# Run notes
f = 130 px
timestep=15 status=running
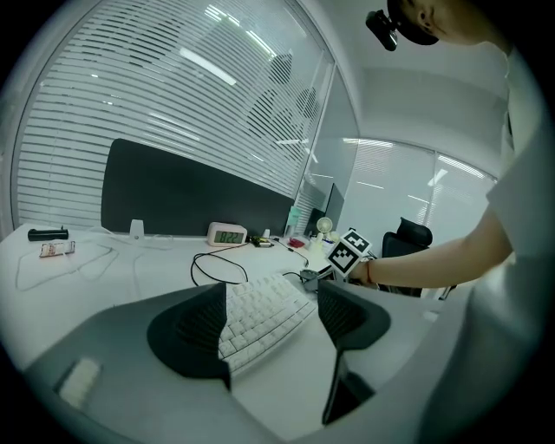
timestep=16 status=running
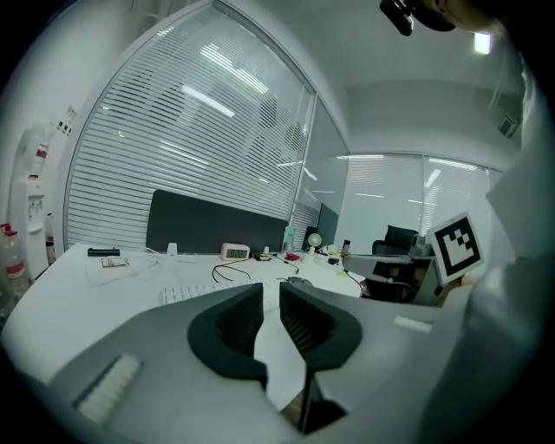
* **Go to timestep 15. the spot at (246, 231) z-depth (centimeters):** 48.9
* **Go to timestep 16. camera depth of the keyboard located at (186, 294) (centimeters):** 25.4
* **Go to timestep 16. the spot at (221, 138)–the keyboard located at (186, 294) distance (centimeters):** 66.9
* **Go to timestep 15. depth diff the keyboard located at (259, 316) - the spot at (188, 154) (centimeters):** -16.6
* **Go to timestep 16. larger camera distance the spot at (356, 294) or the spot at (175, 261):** spot at (356, 294)
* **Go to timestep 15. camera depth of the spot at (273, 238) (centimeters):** 71.8
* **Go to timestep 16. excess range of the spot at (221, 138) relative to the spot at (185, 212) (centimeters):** 9.9
